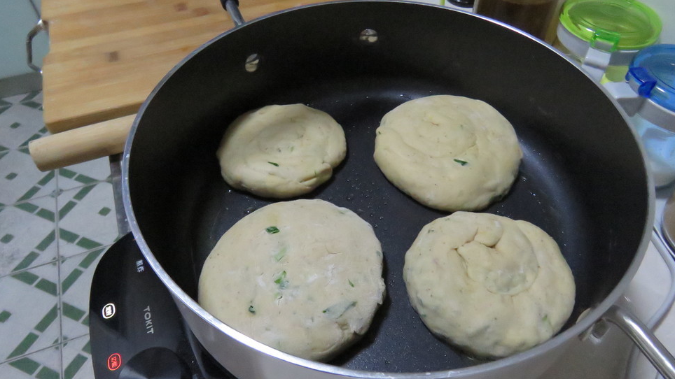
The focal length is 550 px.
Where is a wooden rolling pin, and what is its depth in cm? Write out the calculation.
Pixel: (80, 144)
Opposite edges: (31, 158), (129, 129)
Size in the image = sqrt((129 - 31)^2 + (158 - 129)^2) = 102 px
Physical size: about 6.4 cm
Distance from the camera = focal length * physical size / size in the image = 550 * 6.4 / 102 = 34.5 cm
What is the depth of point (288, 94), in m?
0.446
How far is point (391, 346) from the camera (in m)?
0.328
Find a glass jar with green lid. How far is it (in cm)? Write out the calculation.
Pixel: (605, 32)
Opposite edges: (556, 33), (660, 31)
Size in the image = sqrt((660 - 556)^2 + (33 - 31)^2) = 104 px
Physical size: about 7.7 cm
Distance from the camera = focal length * physical size / size in the image = 550 * 7.7 / 104 = 40.7 cm
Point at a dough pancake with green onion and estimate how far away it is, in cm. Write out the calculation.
Pixel: (297, 278)
Opposite edges: (200, 278), (381, 277)
Size in the image = sqrt((381 - 200)^2 + (278 - 277)^2) = 181 px
Physical size: about 10.6 cm
Distance from the camera = focal length * physical size / size in the image = 550 * 10.6 / 181 = 32.2 cm
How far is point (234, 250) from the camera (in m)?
0.332
